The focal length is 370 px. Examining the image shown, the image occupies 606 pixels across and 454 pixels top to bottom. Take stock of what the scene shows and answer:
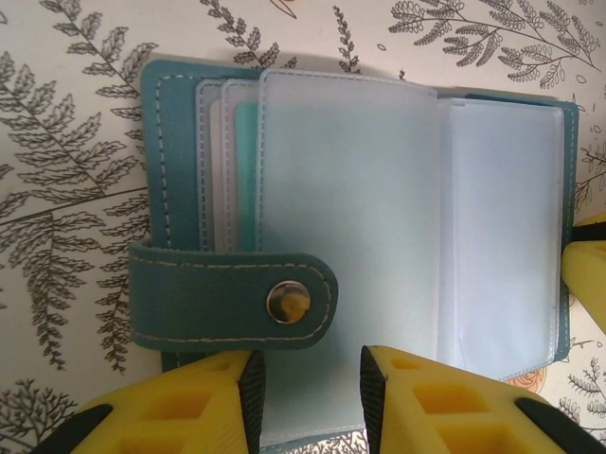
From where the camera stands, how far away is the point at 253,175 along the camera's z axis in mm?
90

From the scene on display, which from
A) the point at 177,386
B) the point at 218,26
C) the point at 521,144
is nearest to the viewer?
the point at 177,386

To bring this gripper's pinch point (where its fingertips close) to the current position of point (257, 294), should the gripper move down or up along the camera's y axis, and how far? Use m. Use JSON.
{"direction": "up", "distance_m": 0.020}

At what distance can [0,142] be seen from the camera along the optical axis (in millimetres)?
77

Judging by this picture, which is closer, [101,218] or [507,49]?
[101,218]

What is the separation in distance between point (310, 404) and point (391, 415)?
0.132ft

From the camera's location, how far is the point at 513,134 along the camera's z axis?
124mm

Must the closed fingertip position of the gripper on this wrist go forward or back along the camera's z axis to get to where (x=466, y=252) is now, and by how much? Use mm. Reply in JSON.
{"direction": "forward", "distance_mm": 25}

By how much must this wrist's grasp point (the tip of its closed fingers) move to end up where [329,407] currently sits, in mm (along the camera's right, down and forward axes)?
(5, 16, 8)

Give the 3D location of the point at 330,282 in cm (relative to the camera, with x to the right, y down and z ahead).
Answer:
(0.5, 1.2, 8.2)

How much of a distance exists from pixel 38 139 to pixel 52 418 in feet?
0.21

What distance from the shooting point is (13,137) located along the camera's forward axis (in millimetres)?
78

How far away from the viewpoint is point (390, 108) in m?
0.10

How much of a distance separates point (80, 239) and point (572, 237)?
0.17 m

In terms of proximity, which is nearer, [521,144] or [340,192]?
[340,192]

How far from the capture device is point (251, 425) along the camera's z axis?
80mm

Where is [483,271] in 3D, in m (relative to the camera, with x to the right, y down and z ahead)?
(0.059, 0.015, 0.122)

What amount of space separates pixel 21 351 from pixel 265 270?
0.187 ft

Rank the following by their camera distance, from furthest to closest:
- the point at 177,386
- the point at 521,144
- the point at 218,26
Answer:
the point at 521,144, the point at 218,26, the point at 177,386

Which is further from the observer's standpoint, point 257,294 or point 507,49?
point 507,49

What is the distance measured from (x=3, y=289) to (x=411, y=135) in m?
0.11

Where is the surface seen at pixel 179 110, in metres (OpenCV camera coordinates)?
(-0.029, -0.027, 0.085)

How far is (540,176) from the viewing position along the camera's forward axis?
0.430ft

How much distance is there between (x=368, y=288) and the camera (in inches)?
4.02

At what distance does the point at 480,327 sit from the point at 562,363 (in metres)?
0.07

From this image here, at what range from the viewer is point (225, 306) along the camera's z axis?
77 millimetres

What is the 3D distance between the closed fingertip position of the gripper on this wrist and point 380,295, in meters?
0.03
